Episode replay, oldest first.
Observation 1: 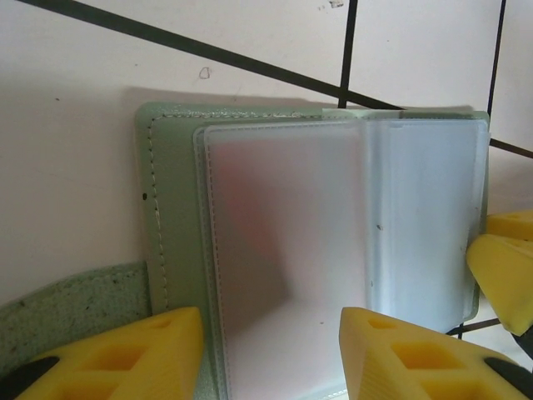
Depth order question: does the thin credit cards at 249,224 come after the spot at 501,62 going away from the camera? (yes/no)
No
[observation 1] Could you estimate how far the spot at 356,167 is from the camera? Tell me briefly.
Maybe 116 millimetres.
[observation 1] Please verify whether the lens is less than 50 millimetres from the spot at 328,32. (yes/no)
No
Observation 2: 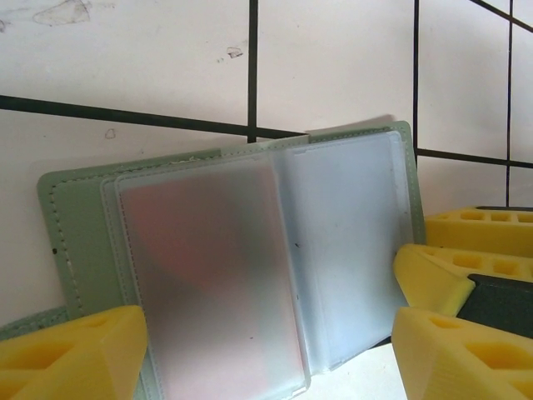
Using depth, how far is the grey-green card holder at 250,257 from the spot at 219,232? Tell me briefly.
Straight line: 16 millimetres.
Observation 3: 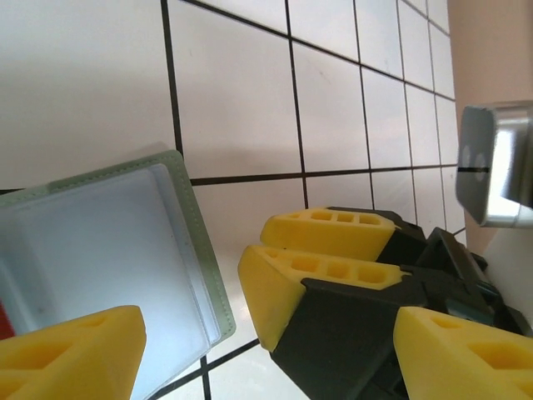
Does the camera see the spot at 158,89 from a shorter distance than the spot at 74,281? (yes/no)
No
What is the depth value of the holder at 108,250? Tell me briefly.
Around 137 millimetres.
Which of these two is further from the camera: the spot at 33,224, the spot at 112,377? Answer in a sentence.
The spot at 33,224 is further away.
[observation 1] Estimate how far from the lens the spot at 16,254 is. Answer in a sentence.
Its depth is about 74 millimetres.
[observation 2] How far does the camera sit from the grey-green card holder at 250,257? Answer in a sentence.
It's 124 millimetres away.
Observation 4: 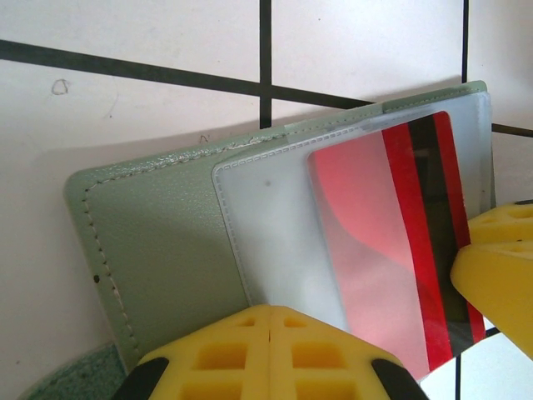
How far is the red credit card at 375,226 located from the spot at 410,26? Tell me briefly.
Roughly 81 millimetres in a straight line.
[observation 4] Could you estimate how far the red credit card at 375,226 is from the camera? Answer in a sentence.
The depth is 102 millimetres.
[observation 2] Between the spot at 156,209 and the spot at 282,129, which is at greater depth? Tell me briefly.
The spot at 282,129, I'd say.
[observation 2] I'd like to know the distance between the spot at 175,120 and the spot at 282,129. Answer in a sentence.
I'd say 45 millimetres.
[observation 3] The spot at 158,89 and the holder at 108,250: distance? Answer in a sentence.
It comes to 82 millimetres.
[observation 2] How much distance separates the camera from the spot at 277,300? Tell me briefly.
Maybe 129 millimetres.
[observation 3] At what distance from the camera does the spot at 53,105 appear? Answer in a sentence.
It's 132 millimetres away.
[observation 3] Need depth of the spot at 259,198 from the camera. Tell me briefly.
Depth: 209 millimetres.
